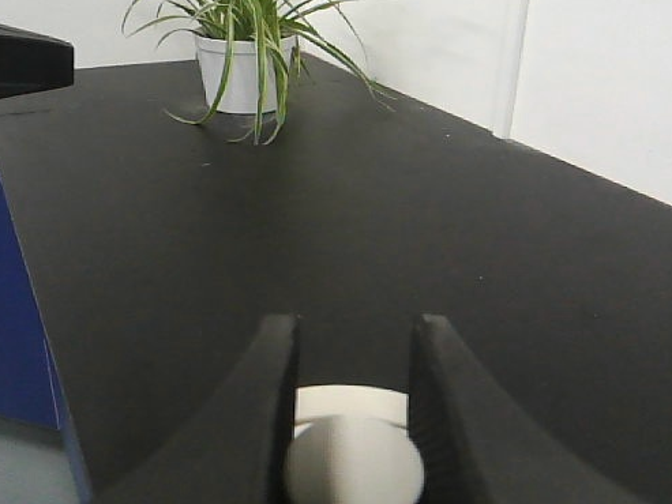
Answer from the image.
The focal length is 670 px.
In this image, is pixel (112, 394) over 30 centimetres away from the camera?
yes

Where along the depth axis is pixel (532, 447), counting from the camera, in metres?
0.082 metres

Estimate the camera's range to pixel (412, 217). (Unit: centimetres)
80.7 centimetres

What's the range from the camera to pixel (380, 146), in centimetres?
103.0 centimetres

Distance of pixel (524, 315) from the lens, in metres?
0.627 metres

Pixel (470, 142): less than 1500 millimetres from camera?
yes

